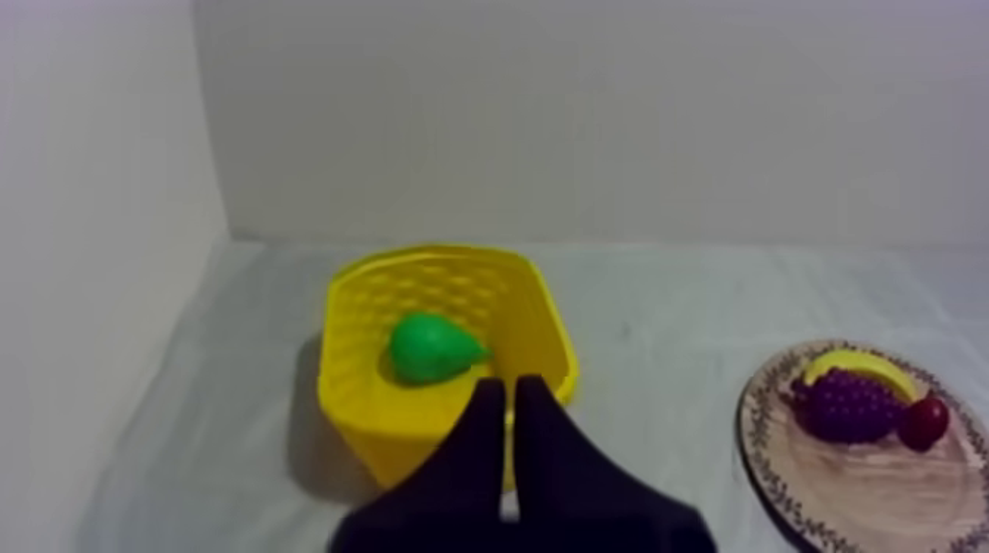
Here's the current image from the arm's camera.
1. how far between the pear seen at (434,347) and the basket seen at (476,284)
3.2 in.
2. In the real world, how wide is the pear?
3.0 in.
